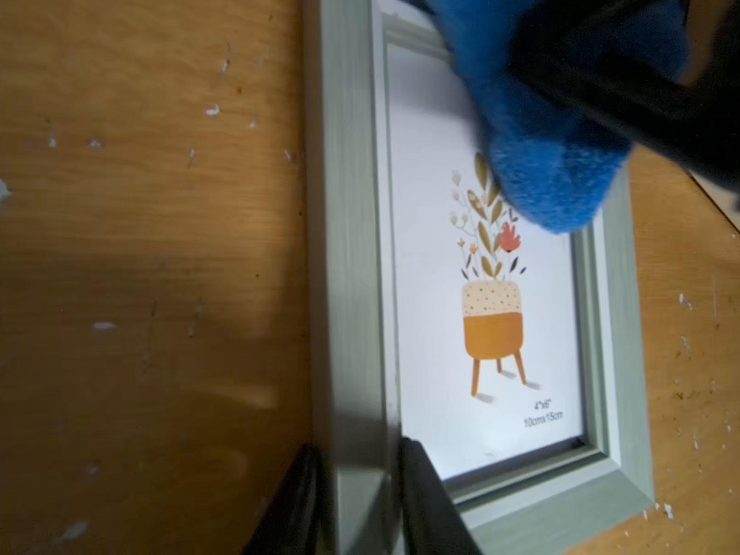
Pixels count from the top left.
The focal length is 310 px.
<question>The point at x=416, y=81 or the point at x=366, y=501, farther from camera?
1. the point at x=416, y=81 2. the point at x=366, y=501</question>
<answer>1</answer>
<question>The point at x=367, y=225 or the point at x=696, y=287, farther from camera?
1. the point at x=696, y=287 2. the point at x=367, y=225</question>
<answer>1</answer>
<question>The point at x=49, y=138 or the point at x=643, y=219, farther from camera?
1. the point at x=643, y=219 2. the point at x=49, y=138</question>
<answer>1</answer>
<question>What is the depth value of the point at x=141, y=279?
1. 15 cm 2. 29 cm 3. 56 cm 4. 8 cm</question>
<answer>4</answer>
